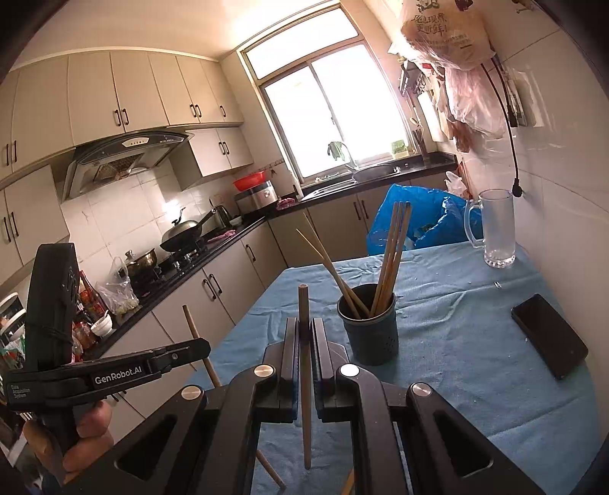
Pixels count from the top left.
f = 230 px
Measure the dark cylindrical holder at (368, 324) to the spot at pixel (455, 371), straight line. roughly 14.7 centimeters
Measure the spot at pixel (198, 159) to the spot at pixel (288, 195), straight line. roughly 93.8 centimeters
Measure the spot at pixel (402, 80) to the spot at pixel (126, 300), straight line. roughly 201.3 centimeters
